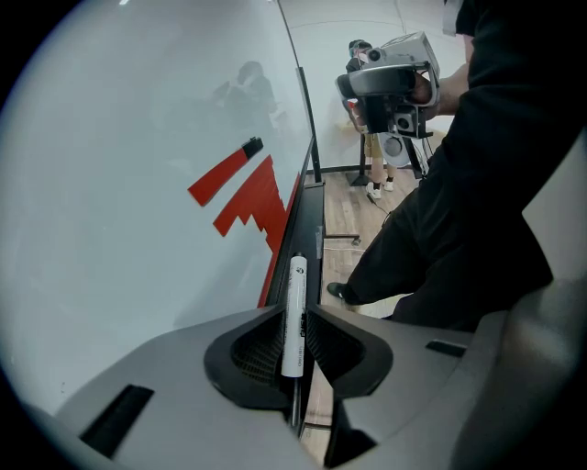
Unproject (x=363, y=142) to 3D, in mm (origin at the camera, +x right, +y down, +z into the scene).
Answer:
(843, -1112, 1344)

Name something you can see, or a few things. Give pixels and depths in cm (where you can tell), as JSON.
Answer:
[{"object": "whiteboard marker", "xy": [296, 281], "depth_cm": 11.6}, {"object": "whiteboard tray", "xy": [310, 220]}]

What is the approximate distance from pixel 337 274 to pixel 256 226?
95.8cm

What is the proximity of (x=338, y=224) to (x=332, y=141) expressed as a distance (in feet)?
3.74

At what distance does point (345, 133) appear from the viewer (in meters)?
1.42

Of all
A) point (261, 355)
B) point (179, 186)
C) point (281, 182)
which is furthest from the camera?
point (281, 182)

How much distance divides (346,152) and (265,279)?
2.01 metres

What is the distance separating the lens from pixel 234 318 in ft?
0.26

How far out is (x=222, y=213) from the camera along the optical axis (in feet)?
0.25

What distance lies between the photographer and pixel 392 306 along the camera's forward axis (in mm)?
729

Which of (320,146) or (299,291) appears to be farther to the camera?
(320,146)

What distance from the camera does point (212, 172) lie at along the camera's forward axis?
0.07 m

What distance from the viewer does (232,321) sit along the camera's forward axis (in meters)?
0.07

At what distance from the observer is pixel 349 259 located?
100.5cm

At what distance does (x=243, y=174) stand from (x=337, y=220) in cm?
127.5

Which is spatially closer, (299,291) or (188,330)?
(188,330)

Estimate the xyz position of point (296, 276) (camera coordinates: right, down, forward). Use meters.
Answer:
(0.004, 0.035, 0.118)

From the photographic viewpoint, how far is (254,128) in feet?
0.34
